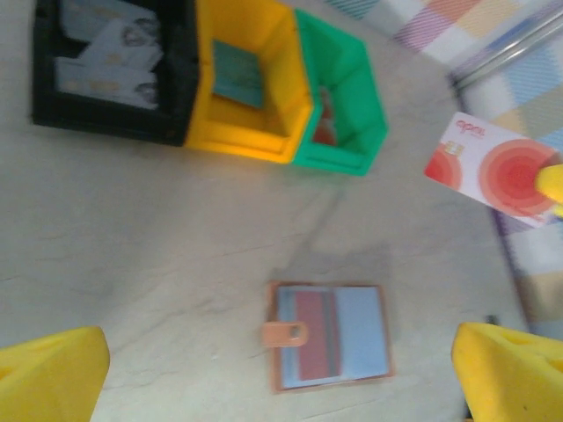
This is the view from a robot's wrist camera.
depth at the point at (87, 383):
8.5 cm
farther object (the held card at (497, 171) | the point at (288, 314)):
the point at (288, 314)
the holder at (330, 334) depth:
36.4 cm
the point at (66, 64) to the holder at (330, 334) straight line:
36.4 cm
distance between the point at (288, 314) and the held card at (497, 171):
22.2 cm
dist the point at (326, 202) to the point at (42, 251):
30.4 cm
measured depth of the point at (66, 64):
30.7 cm
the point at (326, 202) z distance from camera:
44.1 cm
